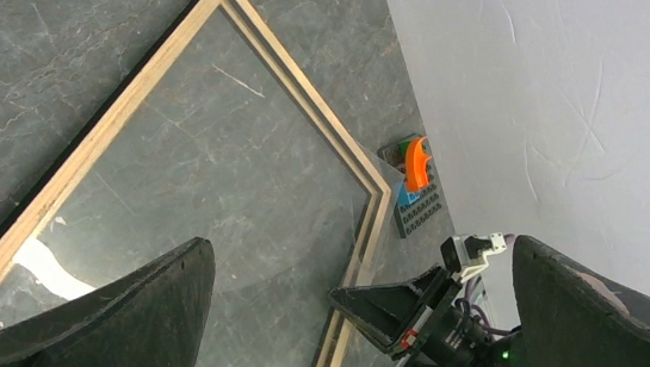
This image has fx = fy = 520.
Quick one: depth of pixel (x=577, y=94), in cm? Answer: 72.2
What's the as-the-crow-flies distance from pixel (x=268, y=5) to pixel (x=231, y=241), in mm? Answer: 264
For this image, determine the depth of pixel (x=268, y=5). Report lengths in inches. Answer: 22.3
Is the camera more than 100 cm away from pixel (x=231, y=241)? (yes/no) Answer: no
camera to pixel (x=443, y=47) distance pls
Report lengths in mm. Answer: 804
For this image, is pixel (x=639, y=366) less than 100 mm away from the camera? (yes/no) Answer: yes
